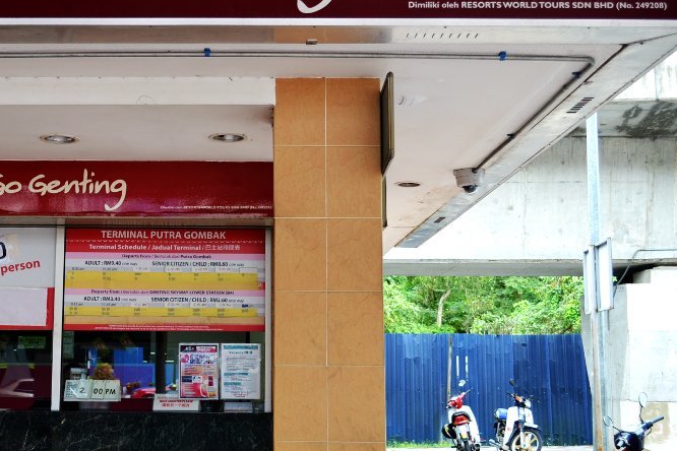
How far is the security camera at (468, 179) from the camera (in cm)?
724.2
